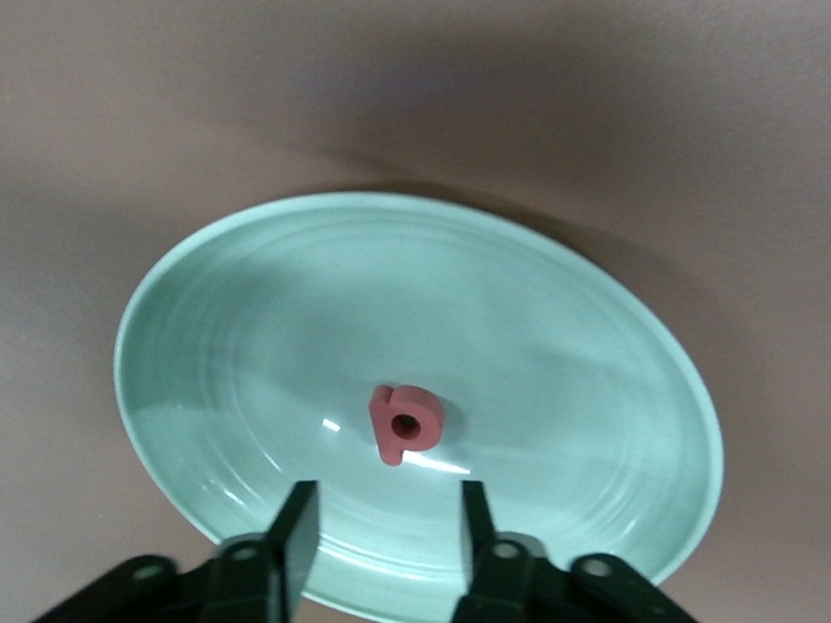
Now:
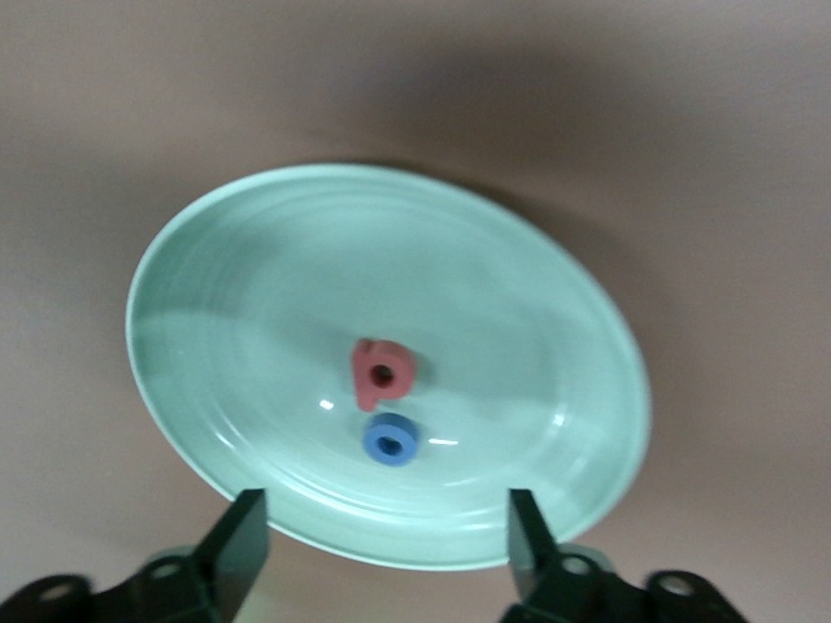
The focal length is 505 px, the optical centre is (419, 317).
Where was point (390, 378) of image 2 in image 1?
[415, 428]
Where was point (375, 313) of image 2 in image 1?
[398, 357]
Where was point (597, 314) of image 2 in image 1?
[667, 359]
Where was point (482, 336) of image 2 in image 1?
[523, 381]
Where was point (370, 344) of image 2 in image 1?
[391, 391]
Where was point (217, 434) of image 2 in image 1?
[225, 488]
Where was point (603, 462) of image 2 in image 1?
[669, 523]
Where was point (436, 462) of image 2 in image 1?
hidden
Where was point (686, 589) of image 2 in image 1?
on the gripper
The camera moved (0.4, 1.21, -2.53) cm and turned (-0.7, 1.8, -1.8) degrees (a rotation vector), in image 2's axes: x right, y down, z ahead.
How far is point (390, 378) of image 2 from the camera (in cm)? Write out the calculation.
In image 1: (415, 428)
Lens distortion: small
Corrected for the turn = (415, 428) rotated by (0.7, -1.8, 1.8) degrees = (396, 421)
Disparity in y = 421 − 378 = 43 px
Pixels from centre = 421 − 317 = 104 px
Depth = (focal length × move down − pixels from centre × move ahead) ÷ disparity = (505 × 1.21 − 104 × (-2.53)) ÷ 43 = (611.05 − (-263.12)) ÷ 43 = 874.17 ÷ 43 = 20.3 cm
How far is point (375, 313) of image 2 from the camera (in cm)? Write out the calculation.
In image 1: (398, 357)
Lens distortion: small
Corrected for the turn = (398, 357) rotated by (0.7, -1.8, 1.8) degrees = (381, 350)
Disparity in y = 350 − 313 = 37 px
Pixels from centre = 350 − 317 = 33 px
Depth = (focal length × move down − pixels from centre × move ahead) ÷ disparity = (505 × 1.21 − 33 × (-2.53)) ÷ 37 = (611.05 − (-83.49)) ÷ 37 = 694.54 ÷ 37 = 18.8 cm
